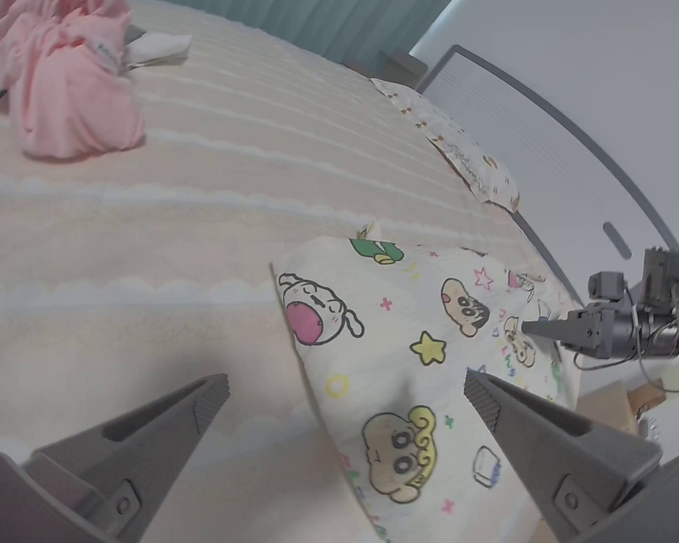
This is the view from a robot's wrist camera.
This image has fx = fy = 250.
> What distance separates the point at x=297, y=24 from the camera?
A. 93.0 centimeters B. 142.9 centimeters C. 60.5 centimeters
A
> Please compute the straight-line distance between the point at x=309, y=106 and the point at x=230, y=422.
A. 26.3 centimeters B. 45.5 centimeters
B
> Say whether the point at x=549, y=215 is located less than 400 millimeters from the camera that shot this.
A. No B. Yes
A
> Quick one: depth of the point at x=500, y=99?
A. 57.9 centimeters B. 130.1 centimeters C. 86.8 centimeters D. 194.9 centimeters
C
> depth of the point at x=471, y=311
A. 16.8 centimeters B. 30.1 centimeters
A
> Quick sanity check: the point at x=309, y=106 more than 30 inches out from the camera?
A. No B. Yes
A
